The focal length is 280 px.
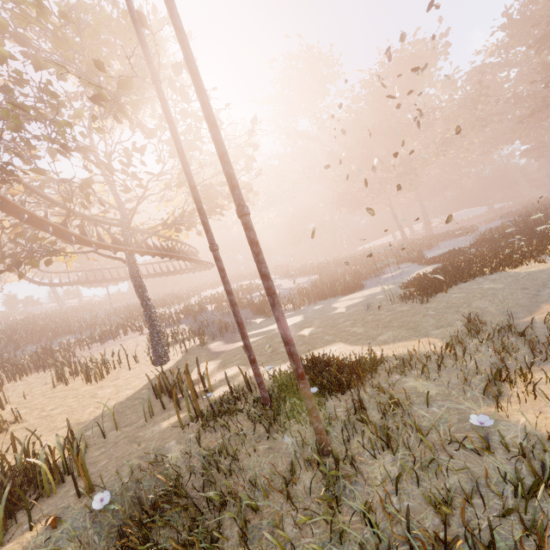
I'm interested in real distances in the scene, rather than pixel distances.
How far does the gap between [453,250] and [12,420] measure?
28032 mm

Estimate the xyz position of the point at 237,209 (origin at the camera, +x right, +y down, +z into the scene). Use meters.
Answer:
(-0.56, -0.98, 4.11)

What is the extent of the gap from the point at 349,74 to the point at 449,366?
234ft

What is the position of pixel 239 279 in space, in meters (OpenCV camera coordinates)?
(-5.91, 0.78, 45.59)

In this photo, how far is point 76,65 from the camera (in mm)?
12508

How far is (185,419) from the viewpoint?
23.7ft

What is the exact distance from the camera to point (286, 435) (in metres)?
4.77

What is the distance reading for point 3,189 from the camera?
11.1 meters

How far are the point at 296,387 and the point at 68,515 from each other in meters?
4.59

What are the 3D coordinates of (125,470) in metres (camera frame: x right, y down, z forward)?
(-3.04, 3.99, 5.61)

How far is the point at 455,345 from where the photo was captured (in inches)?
262

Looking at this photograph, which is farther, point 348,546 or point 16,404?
point 16,404

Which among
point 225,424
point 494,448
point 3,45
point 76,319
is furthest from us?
point 76,319

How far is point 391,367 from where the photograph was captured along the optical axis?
6.18 meters

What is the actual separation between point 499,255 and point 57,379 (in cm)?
2326

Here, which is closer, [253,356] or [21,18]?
[253,356]

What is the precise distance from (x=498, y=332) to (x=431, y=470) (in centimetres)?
482

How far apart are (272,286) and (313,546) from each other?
2.86m

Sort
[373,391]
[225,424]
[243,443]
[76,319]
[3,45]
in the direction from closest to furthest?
[243,443]
[373,391]
[225,424]
[3,45]
[76,319]

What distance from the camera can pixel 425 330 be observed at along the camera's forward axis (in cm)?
807

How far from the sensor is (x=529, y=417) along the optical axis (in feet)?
12.4

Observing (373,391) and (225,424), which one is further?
(225,424)

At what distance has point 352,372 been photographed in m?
6.11
